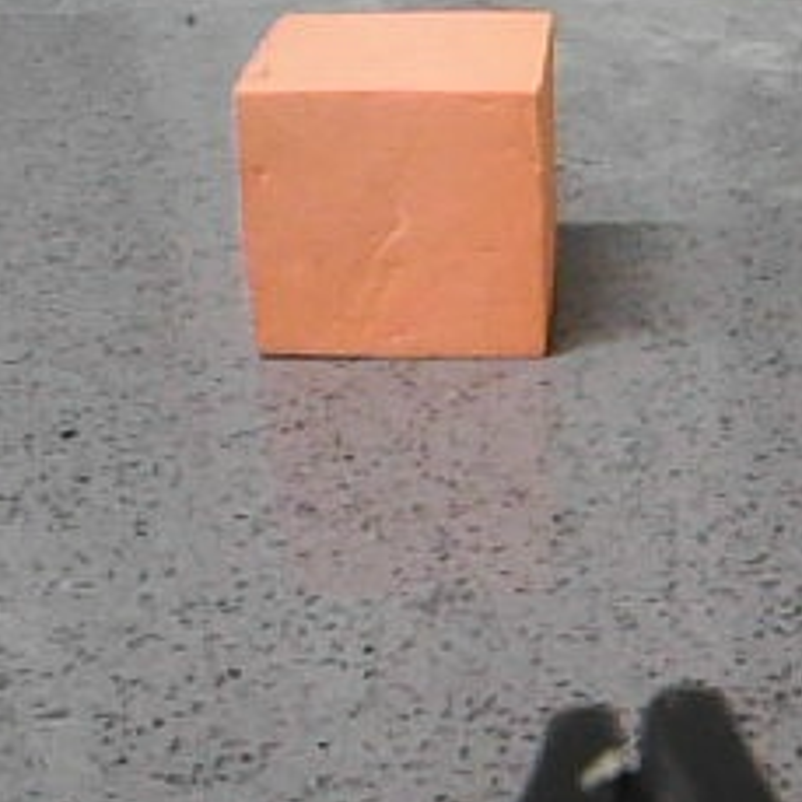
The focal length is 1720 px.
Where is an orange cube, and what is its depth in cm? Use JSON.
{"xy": [404, 180], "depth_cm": 34.8}
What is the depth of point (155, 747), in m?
0.25
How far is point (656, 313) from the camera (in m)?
0.39
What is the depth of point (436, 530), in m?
0.30
